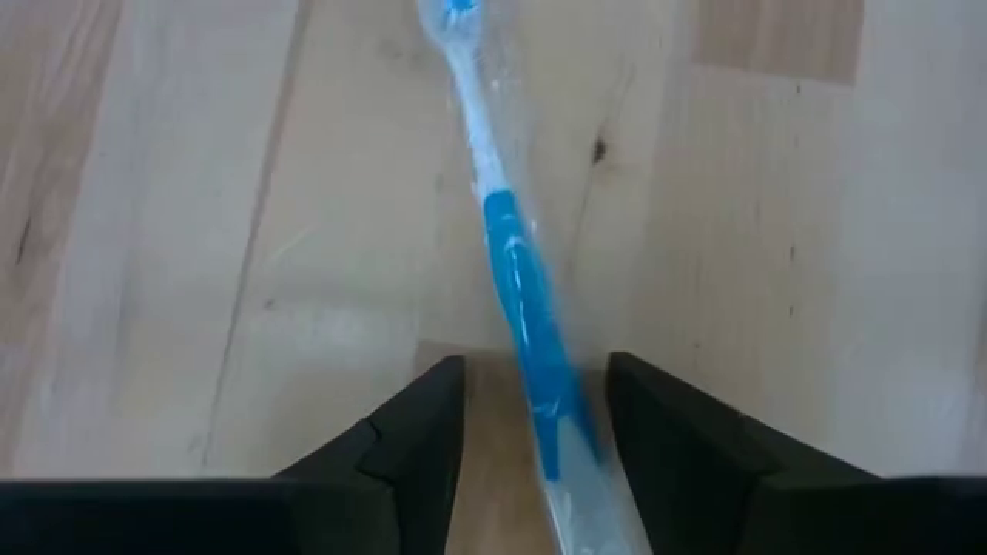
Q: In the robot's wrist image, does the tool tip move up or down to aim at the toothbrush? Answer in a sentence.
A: For the fingers to point right at the toothbrush, the wrist-cam view says move down.
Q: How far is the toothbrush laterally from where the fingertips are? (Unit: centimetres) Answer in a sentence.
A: For the fingers to line up with the toothbrush, the hand should shift 0.6 cm right.
